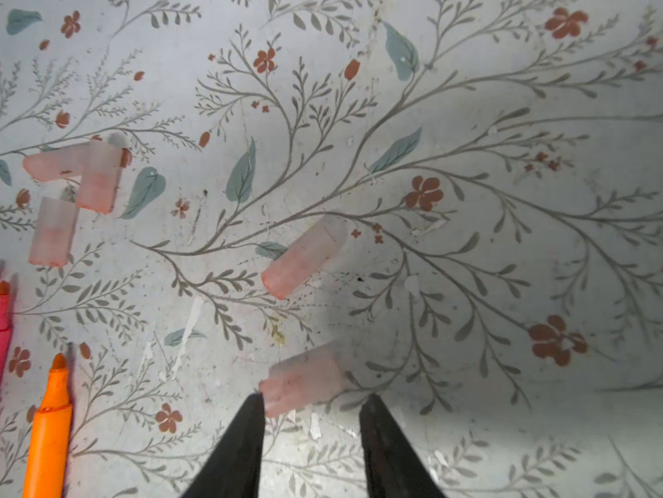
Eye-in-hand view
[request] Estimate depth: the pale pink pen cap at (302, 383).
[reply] 5.2 inches.
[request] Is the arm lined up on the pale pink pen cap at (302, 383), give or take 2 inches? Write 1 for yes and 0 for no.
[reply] 1
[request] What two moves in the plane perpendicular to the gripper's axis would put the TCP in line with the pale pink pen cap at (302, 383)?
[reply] Left by 0.2 inches and down by 1.0 inches.
